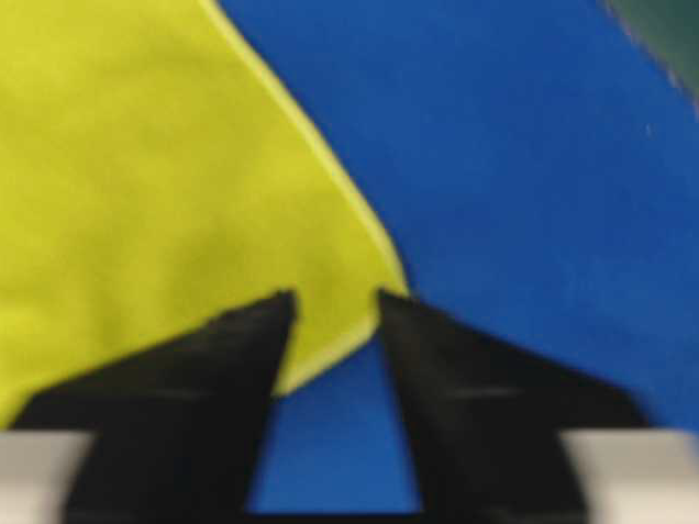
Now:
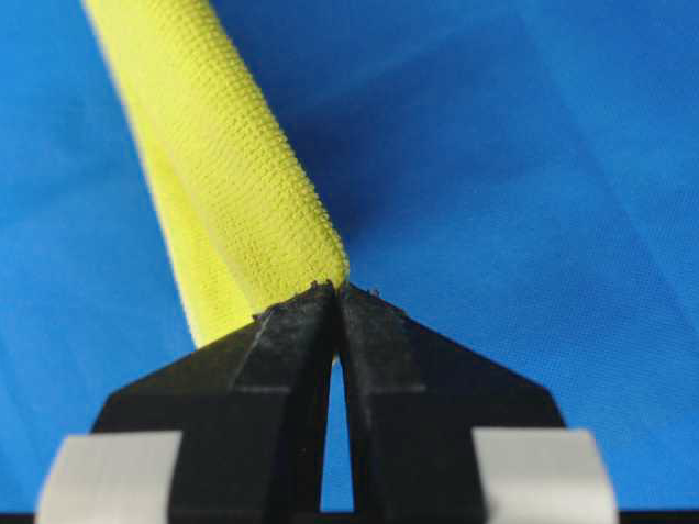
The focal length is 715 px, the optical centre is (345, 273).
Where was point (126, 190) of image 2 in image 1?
out of view
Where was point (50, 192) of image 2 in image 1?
out of view
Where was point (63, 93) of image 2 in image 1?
out of view
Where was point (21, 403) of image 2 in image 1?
out of view
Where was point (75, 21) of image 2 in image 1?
out of view
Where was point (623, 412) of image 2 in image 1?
out of view
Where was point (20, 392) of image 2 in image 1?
out of view
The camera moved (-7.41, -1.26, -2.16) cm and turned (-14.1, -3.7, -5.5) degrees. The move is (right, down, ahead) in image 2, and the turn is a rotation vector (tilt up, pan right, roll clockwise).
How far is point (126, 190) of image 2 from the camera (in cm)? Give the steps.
In image 1: out of view, so can't triangulate
Depth ≈ 28.9 cm
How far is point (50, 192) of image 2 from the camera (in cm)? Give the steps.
In image 1: out of view, so can't triangulate
Depth ≈ 29.2 cm
